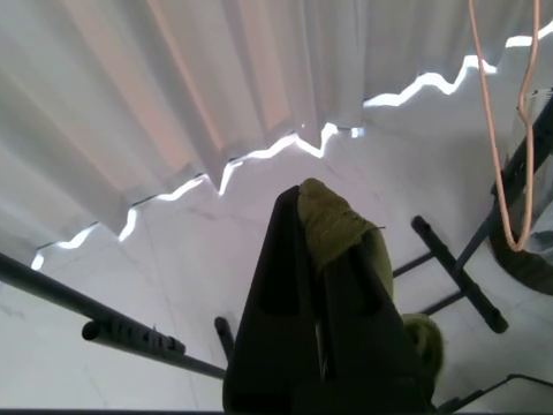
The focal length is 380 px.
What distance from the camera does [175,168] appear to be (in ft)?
4.417

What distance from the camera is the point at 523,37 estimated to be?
4.904 ft

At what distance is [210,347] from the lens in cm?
114.6

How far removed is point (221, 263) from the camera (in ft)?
4.188

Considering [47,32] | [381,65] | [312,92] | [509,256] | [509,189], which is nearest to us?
[509,189]

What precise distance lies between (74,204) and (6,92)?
0.407 metres

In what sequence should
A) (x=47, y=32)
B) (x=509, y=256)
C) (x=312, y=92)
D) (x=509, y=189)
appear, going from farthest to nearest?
(x=312, y=92)
(x=509, y=256)
(x=47, y=32)
(x=509, y=189)

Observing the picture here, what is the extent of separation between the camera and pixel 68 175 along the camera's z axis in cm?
112.6

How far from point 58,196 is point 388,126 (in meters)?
1.187

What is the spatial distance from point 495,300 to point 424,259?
22.1 cm

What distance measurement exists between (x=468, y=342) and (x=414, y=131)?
75.9 centimetres

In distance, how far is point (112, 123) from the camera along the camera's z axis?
108.1 cm

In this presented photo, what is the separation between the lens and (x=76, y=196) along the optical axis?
1167 millimetres

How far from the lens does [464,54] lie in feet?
4.643

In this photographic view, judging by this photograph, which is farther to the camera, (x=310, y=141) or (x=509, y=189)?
(x=310, y=141)

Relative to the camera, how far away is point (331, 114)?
140.4 centimetres

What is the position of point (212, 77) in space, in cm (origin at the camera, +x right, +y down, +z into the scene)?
(-18.7, -38.4, 111.2)

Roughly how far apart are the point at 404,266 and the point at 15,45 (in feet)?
3.828

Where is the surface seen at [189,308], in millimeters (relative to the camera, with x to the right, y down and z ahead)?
(-280, 328, 1217)

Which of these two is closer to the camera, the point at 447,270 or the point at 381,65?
the point at 447,270

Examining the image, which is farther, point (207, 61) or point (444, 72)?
point (444, 72)

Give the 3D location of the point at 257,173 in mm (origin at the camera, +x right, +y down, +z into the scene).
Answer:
(-69, -129, 1432)

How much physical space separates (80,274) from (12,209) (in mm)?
319
